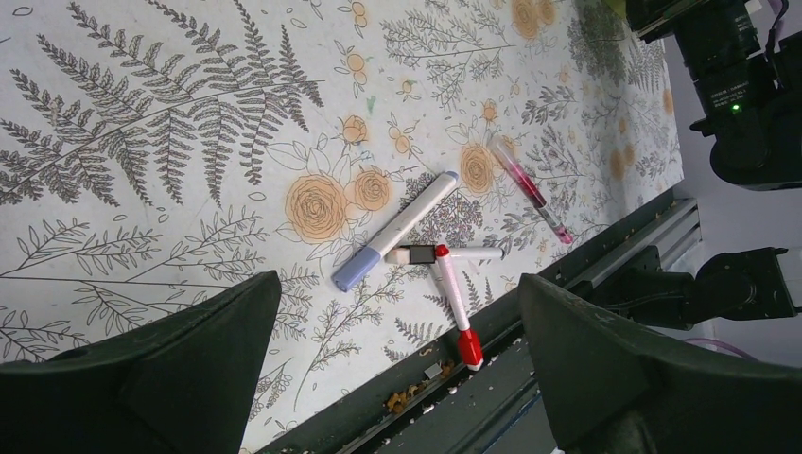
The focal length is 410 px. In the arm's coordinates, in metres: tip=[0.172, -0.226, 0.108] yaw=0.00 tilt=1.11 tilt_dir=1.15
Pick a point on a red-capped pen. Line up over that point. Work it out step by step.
Red-capped pen: at (469, 345)
Where the gripper would land: (286, 276)
Offset right in the image ≈ 0.144 m
Offset up in the image ≈ -0.054 m
Image right, in the arm's axes = (cos(yaw), sin(yaw)) = (cos(0.00), sin(0.00)) = (1.000, 0.000)
Image up, in the arm's axes = (-sin(yaw), cos(yaw)) = (0.000, 1.000)
Move = offset right × image right + offset up × image up = 0.144 × (1.000, 0.000) + (-0.054) × (0.000, 1.000) = (0.144, -0.054) m
Goal = tip + move = (0.172, -0.226) + (0.144, -0.054) = (0.316, -0.280) m
Length of the move = √(0.144² + (-0.054)²) = 0.154 m
Lined up before the move (within 0.02 m)? 0.154 ≥ 0.02, so no
